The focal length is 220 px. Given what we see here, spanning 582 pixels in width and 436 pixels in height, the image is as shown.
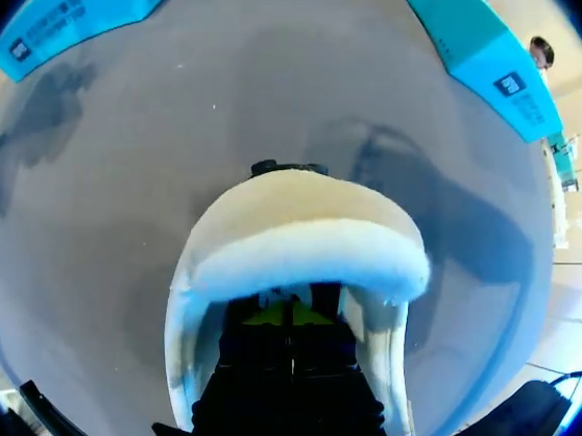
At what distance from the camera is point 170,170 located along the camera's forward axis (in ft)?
0.432

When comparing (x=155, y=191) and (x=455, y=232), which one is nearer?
(x=155, y=191)

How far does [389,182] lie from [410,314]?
0.380ft

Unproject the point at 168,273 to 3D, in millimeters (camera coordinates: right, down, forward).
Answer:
(-81, 37, 126)

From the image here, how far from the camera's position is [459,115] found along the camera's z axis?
19.6cm

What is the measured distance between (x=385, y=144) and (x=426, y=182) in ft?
0.172

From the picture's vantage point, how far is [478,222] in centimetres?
18.5

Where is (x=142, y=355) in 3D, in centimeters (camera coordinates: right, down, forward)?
(-11.4, 10.5, 11.5)

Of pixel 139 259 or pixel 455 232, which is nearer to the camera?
pixel 139 259

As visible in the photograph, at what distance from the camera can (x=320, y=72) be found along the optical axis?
0.160 m

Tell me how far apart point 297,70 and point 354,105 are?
5.7 centimetres

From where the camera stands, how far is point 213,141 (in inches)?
5.46

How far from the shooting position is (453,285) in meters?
0.170

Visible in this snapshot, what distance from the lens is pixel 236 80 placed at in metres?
0.145

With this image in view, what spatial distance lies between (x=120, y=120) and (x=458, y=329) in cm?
38.9

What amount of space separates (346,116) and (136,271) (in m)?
0.197

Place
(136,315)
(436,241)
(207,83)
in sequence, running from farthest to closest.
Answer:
1. (436,241)
2. (207,83)
3. (136,315)

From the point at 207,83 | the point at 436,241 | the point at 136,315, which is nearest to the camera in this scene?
the point at 136,315

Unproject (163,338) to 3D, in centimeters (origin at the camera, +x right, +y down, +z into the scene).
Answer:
(-9.2, 8.6, 12.1)

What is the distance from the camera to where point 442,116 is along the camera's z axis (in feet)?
0.614

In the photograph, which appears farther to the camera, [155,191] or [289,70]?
[289,70]

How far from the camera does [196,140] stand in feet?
0.448

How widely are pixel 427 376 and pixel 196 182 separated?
291mm
